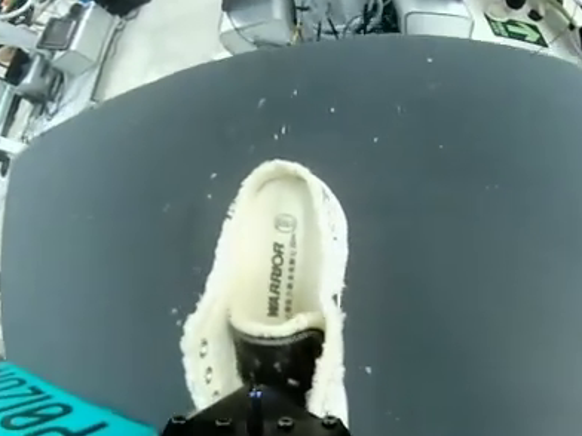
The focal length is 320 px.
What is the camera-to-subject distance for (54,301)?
31.9 centimetres

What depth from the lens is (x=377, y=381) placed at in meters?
0.204

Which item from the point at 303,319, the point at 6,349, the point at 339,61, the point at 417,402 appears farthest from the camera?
the point at 6,349

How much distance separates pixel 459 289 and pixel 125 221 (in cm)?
31.2

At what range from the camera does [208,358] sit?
150 millimetres

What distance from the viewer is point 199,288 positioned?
0.842 feet

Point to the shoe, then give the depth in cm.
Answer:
[272,278], 21.1 cm

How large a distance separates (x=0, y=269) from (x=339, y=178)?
1.953 feet

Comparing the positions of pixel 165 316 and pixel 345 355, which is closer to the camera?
pixel 345 355

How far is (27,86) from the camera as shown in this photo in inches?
54.97

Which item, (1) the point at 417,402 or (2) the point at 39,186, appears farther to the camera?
(2) the point at 39,186

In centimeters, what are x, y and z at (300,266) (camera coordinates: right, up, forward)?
(0.6, -3.1, 20.4)

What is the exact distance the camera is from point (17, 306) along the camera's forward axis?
1.162 ft

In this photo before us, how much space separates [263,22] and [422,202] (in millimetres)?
880

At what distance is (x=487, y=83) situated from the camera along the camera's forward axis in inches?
8.54

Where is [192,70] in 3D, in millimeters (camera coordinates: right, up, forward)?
(-100, 166, 306)

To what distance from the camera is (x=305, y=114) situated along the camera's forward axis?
0.841ft

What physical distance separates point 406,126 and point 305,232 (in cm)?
12.0
